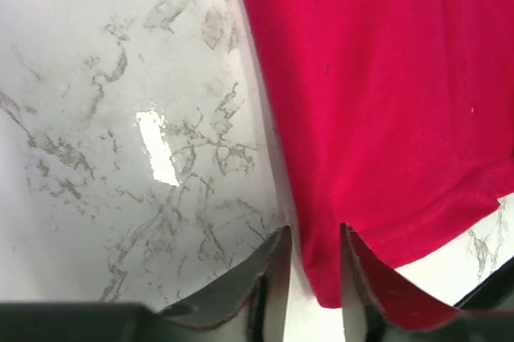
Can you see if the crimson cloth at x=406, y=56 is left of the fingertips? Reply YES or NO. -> NO.
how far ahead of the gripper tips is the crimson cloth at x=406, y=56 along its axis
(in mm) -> Approx. 75 millimetres.
